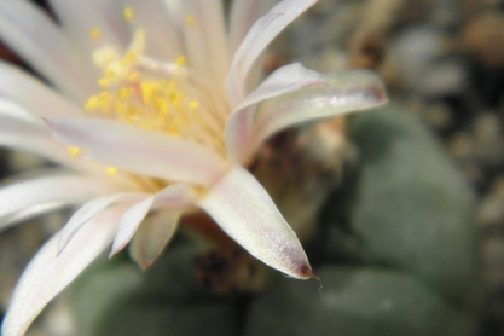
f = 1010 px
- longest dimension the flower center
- 0.011m
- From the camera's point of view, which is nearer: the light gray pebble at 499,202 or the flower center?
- the flower center
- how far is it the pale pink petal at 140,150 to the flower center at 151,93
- 0.012m
